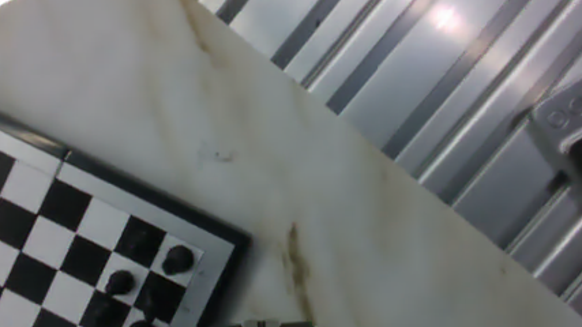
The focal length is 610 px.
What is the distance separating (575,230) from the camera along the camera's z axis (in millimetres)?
344

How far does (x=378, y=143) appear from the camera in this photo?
1.134 feet

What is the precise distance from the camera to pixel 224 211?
347mm

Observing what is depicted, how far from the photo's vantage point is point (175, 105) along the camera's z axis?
346mm

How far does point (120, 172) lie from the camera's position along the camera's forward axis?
34.5cm

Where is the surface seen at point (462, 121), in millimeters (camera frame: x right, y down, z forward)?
(95, -23, 344)

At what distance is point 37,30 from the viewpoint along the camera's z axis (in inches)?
13.66

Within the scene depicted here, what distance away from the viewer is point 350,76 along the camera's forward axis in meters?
0.345

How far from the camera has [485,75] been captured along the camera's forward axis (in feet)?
1.125

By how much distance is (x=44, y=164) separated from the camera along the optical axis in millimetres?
334

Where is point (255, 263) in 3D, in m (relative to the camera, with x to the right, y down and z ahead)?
(-0.020, 0.057, 0.347)

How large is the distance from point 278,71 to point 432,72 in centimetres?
8.5

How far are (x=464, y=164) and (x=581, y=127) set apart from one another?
0.202 ft

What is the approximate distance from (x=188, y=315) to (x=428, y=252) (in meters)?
0.136

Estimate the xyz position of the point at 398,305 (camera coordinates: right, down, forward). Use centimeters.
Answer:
(6.0, 7.9, 34.5)

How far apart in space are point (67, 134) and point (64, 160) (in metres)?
0.021

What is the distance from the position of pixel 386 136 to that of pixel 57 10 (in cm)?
19.9

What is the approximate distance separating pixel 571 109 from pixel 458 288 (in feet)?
0.371
